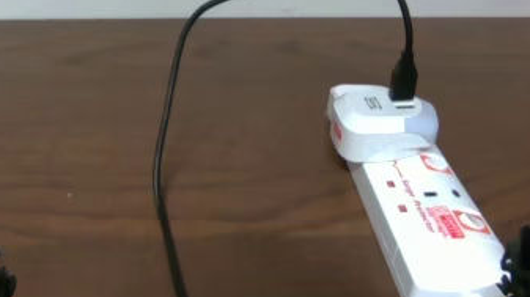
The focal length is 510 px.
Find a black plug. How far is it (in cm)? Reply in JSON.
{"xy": [406, 71], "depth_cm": 34.1}
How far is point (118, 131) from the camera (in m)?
0.412
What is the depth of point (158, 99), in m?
0.456
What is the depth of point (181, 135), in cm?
40.9
